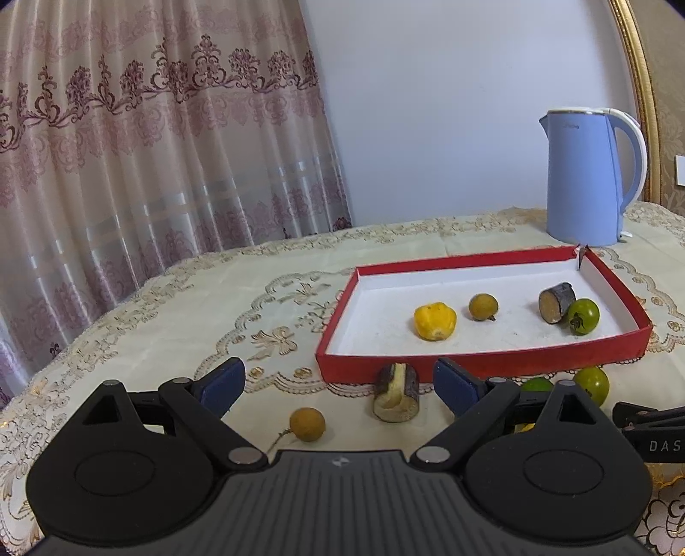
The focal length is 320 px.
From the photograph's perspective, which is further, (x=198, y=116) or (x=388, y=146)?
(x=388, y=146)

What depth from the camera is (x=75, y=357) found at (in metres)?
0.410

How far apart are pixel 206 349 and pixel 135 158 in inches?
31.00

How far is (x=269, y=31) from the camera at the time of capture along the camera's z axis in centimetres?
101.6

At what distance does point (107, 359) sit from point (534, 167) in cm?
137.5

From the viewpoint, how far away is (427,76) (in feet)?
3.344

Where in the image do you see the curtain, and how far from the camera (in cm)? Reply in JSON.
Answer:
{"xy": [150, 141], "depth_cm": 79.7}

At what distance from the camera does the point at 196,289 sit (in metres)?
0.586

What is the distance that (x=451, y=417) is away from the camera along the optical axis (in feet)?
0.713

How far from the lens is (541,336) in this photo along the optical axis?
10.47 inches

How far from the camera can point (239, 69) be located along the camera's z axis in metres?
0.954

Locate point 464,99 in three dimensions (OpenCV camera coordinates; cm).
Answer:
(46.9, -69.9, 100.3)

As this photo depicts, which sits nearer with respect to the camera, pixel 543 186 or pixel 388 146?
pixel 543 186

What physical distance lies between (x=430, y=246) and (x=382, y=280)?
164mm

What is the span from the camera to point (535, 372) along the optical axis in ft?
0.737

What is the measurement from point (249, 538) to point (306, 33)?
1617 millimetres

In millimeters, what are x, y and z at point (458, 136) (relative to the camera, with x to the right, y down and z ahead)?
(456, -572, 1087)

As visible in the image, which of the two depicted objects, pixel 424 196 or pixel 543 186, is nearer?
pixel 543 186
